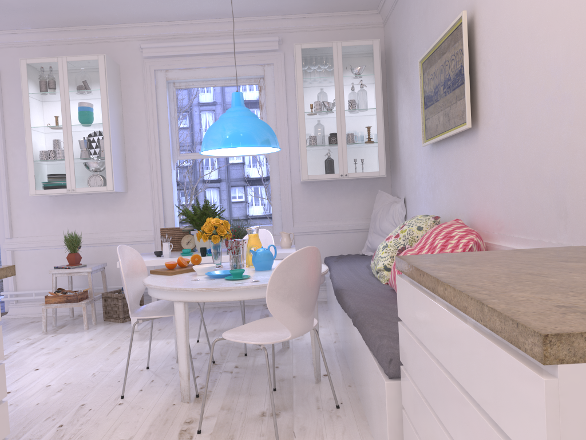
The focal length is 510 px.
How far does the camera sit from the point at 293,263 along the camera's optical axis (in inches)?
87.6

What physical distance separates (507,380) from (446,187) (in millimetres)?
2684

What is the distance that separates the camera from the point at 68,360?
3.64m

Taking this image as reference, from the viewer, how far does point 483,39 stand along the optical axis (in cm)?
264

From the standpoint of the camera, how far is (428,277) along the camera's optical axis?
1329 millimetres

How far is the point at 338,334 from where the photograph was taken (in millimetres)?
3867

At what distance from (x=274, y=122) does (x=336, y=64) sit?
2.91 feet

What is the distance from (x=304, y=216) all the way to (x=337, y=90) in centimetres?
131

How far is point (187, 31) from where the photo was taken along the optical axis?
5.20m

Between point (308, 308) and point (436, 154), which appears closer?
point (308, 308)

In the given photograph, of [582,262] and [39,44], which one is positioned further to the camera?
[39,44]

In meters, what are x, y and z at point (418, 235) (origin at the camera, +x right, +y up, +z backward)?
(0.80, -0.10, -3.23)

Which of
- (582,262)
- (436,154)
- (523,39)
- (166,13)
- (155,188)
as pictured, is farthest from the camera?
(155,188)

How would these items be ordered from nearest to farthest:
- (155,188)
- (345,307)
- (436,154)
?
1. (345,307)
2. (436,154)
3. (155,188)

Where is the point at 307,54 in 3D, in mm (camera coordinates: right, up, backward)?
(134, 1578, -4833)

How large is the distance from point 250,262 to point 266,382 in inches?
30.5

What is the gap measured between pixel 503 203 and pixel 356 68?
273 cm

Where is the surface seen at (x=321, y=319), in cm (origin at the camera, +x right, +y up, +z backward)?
(25, -87, -444)

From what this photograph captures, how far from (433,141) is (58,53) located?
13.1 feet

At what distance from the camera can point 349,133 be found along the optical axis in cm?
486

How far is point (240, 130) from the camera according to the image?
10.7 ft

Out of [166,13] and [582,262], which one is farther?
[166,13]

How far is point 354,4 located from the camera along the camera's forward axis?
4966 millimetres
